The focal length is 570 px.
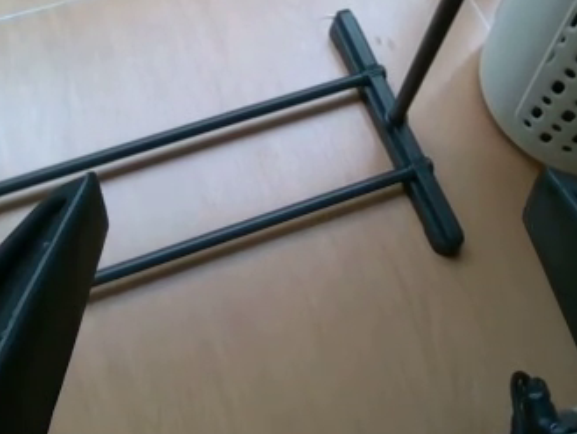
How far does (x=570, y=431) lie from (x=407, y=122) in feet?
1.572

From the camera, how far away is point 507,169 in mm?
825

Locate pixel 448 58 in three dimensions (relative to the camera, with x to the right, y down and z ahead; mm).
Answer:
(242, -243, 882)

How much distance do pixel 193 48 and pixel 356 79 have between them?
0.247 meters

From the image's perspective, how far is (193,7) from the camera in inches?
34.49

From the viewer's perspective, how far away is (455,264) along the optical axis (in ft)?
2.529

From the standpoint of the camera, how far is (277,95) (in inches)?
32.91

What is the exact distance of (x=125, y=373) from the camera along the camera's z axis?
692 mm

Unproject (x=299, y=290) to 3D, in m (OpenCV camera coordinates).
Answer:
(0.012, 0.094, 0.743)

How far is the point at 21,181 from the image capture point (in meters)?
0.739

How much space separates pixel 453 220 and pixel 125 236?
0.431 meters

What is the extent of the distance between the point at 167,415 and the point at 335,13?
24.88 inches

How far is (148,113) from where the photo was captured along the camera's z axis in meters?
0.811

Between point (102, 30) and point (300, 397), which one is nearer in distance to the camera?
point (300, 397)

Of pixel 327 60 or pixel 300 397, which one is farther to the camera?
pixel 327 60

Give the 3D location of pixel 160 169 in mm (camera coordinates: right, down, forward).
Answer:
(-177, -66, 785)

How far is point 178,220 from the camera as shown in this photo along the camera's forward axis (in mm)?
762

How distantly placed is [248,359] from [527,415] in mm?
328

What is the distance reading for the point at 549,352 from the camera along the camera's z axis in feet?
2.421

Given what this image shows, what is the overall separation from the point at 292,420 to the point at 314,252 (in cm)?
21.3
